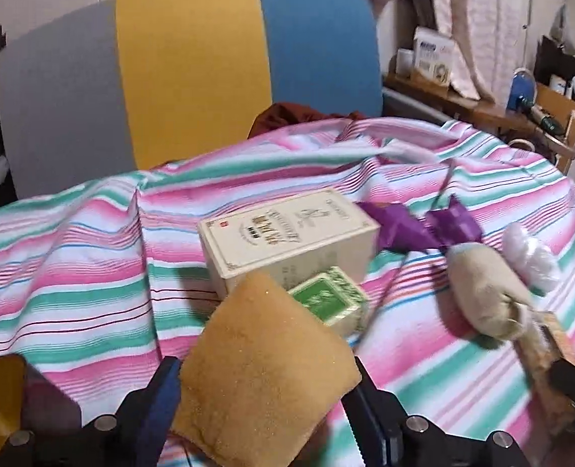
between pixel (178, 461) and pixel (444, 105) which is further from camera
pixel (444, 105)

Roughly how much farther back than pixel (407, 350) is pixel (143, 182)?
135 millimeters

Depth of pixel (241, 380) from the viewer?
98 millimeters

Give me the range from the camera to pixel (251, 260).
156 millimeters

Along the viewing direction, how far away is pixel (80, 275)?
196 millimeters

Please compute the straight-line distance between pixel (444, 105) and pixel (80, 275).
1089 millimeters

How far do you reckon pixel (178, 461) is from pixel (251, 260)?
107 millimeters

